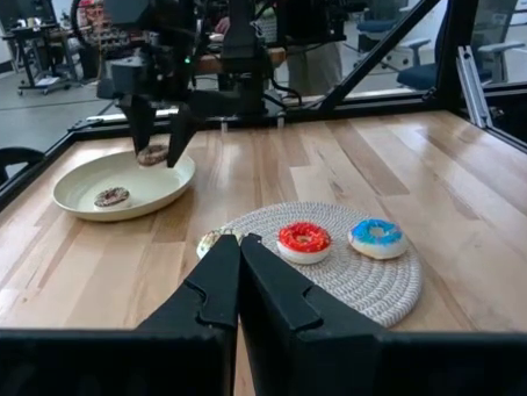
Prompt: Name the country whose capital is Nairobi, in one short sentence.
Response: Nairobi is the capital of Kenya.

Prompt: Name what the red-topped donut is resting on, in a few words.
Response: A round woven mat

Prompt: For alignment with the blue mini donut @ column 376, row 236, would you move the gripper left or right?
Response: Right

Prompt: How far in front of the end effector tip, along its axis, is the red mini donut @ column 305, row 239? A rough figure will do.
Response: 9 in

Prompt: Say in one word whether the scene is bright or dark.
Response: Bright

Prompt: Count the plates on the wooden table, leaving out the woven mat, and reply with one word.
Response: One

